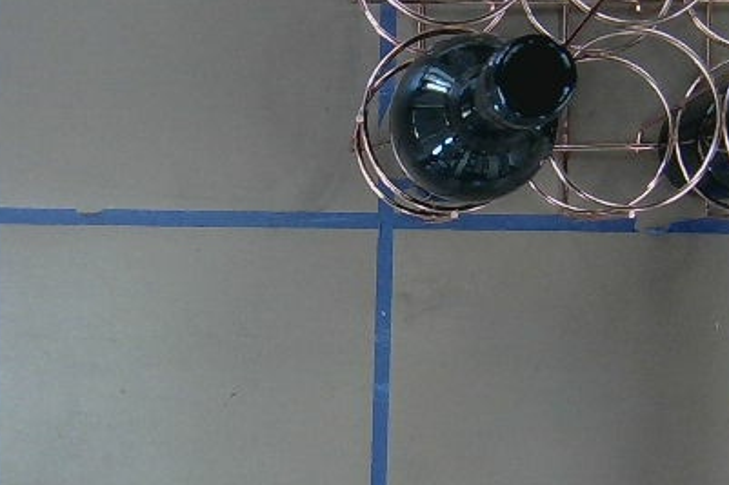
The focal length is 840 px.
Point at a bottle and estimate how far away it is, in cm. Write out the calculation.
Position in the image: (462, 129)
Edge pixels: (482, 35), (482, 200)
Apparent size = 200 - 35 = 165 px
Physical size: about 6.8 cm
Distance from the camera = focal length * physical size / apparent size = 840 * 6.8 / 165 = 34.6 cm
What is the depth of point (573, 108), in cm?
51.4
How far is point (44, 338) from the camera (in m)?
0.523
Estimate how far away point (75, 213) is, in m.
0.517
